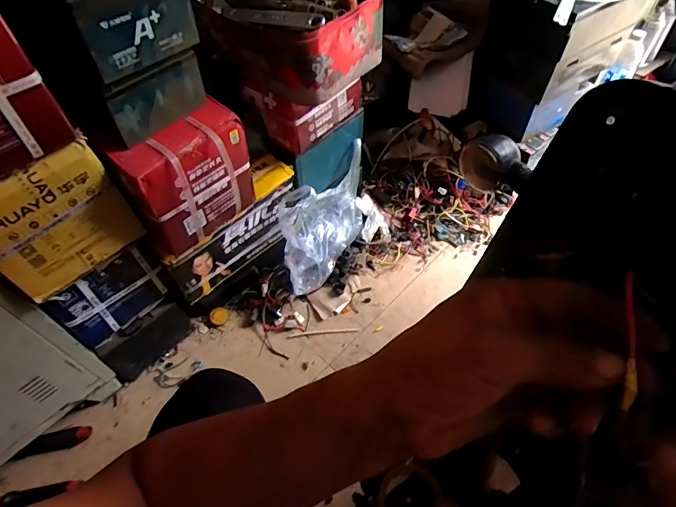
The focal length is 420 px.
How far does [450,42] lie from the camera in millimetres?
1170

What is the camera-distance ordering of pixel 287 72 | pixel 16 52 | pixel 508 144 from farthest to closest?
pixel 287 72
pixel 16 52
pixel 508 144

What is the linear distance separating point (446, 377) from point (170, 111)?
0.602m

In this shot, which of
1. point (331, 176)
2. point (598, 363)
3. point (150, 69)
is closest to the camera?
point (598, 363)

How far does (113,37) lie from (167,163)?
16.5 centimetres

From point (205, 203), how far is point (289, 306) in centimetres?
37.5

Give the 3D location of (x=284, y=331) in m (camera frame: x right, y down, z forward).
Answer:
(-0.123, 0.182, 0.988)

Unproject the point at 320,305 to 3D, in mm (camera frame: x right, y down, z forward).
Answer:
(-41, 129, 1039)

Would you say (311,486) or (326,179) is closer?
(311,486)

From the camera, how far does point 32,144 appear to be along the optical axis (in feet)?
1.760

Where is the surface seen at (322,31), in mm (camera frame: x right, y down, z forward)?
(-24, -354, 678)

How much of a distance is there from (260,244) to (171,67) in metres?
0.431

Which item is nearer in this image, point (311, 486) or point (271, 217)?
point (311, 486)

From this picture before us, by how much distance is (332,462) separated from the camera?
0.242 metres

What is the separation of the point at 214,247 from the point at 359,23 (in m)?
0.497

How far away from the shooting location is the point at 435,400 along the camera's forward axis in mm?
214

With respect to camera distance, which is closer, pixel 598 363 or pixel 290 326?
pixel 598 363

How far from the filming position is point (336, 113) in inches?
34.58

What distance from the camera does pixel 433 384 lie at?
212 mm

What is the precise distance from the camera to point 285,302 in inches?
40.38

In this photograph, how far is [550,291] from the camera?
0.230m

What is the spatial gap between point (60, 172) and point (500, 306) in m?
0.589

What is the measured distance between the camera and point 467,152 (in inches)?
13.61
